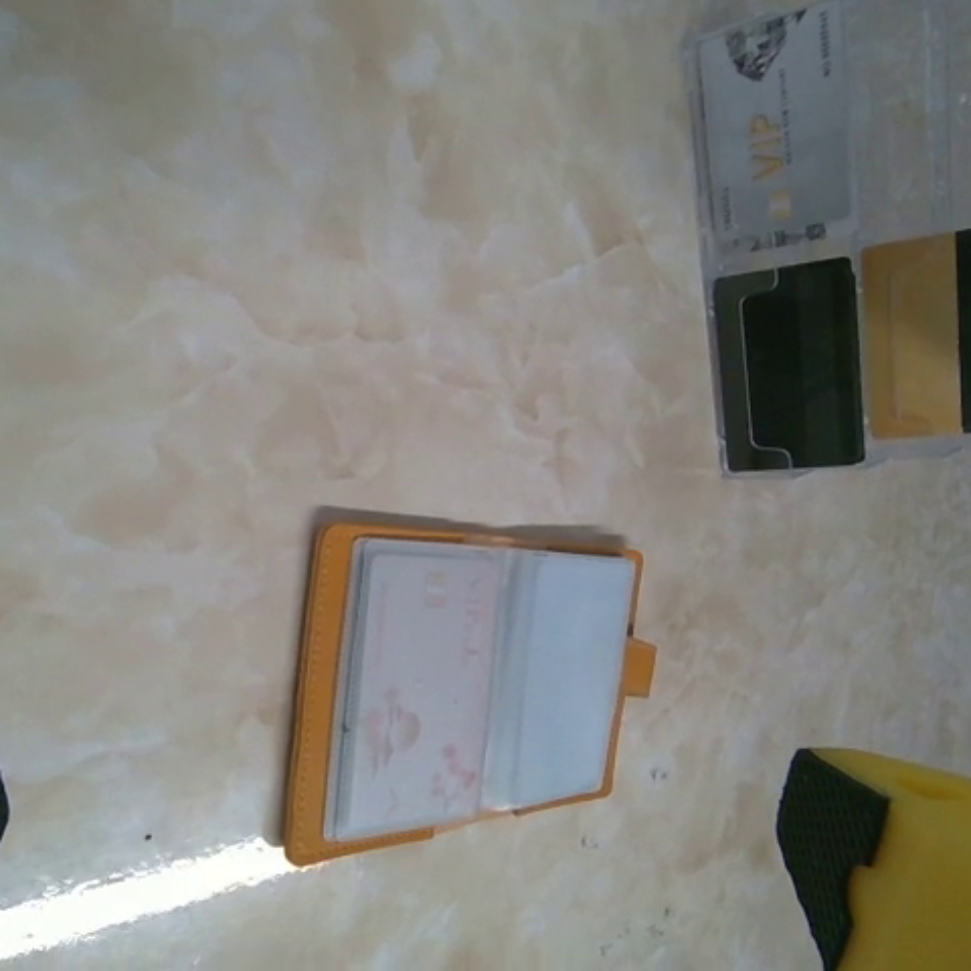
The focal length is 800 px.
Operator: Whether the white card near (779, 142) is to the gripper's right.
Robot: yes
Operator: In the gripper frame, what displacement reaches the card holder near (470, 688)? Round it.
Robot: right: 0.03 metres, down: 0.11 metres, forward: 0.14 metres
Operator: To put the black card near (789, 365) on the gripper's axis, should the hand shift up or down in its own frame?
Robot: down
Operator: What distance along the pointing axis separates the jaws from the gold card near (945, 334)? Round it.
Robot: 0.27 metres
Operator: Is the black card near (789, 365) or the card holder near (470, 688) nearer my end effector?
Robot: the card holder
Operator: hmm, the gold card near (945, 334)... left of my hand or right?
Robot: right
